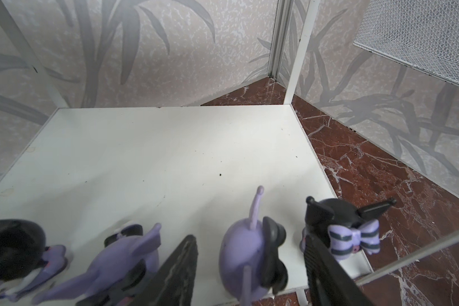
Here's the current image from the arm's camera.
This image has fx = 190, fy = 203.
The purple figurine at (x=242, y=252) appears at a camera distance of 93 mm.
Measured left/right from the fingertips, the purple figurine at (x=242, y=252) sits 4 mm to the left.
